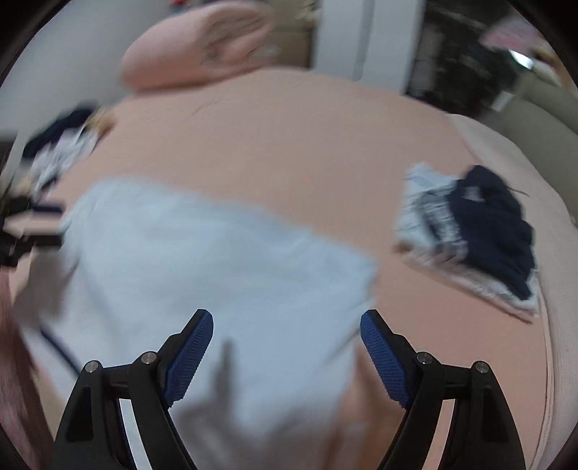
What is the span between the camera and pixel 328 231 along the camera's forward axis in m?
0.254

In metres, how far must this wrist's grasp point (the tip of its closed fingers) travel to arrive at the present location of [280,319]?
0.067

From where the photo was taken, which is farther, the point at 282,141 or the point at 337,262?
the point at 282,141

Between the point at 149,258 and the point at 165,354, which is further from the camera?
the point at 149,258

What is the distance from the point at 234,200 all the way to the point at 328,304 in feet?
0.561

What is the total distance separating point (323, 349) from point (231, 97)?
683 mm

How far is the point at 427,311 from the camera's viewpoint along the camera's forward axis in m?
0.200

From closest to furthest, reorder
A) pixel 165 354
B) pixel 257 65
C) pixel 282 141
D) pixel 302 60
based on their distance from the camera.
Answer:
1. pixel 165 354
2. pixel 282 141
3. pixel 257 65
4. pixel 302 60

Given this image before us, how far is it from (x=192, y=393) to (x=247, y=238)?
165mm

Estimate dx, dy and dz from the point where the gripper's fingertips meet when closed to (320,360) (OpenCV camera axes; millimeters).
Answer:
(26, 57, 41)

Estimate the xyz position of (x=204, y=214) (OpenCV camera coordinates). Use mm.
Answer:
(-102, -42, 257)

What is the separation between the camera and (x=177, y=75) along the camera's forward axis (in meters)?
0.622

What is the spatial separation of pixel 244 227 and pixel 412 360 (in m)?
0.213

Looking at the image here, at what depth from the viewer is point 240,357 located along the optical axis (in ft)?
0.551

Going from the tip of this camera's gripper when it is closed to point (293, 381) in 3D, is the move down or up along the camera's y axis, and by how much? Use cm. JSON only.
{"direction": "down", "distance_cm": 7.1}

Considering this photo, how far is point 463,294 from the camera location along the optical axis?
21.3 cm

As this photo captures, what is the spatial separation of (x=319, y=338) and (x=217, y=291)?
0.104m

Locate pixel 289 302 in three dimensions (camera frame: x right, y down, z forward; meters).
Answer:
(0.001, 0.049, 0.200)

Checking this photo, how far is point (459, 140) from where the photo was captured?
54.4cm

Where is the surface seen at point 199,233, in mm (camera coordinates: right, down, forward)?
(-101, -17, 240)

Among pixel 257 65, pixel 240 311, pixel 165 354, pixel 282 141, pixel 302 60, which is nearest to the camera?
pixel 165 354

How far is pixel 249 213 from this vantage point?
0.263 m

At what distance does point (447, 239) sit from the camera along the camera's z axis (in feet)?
0.740

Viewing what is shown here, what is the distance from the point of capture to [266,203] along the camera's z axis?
0.274 metres

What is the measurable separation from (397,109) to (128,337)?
0.926 metres

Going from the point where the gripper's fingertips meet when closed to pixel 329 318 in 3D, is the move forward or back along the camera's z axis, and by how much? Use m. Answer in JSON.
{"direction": "forward", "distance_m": 0.064}

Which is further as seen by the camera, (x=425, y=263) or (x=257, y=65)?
(x=257, y=65)
